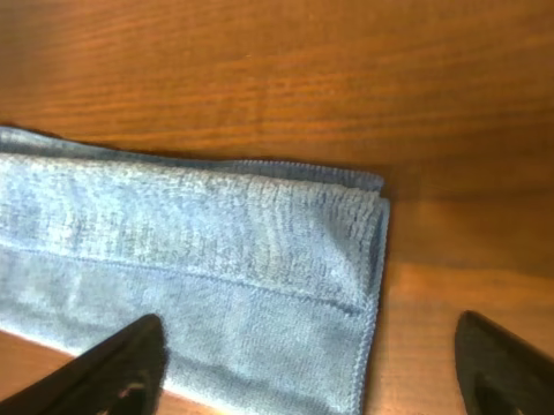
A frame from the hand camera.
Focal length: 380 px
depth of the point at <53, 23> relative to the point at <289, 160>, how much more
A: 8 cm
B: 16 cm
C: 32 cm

A

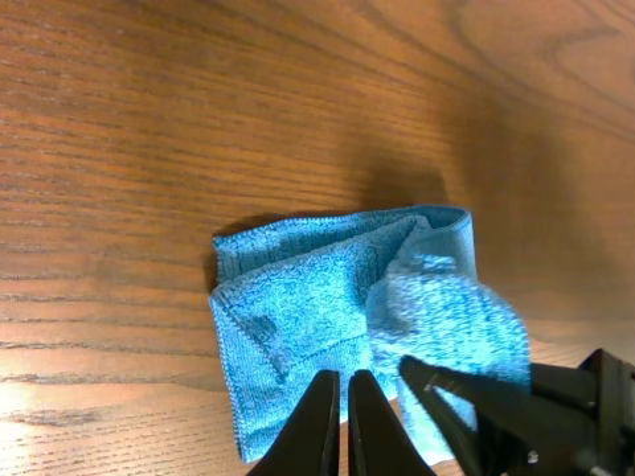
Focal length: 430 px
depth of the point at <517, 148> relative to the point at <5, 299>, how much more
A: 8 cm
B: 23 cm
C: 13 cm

C

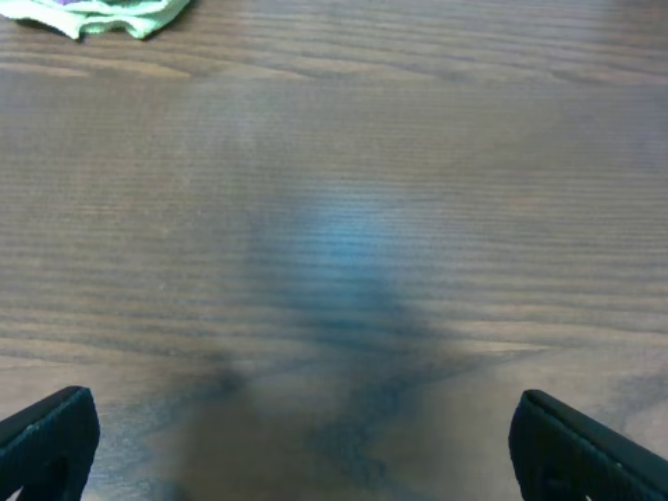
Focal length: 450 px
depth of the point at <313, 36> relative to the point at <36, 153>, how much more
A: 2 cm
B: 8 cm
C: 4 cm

B

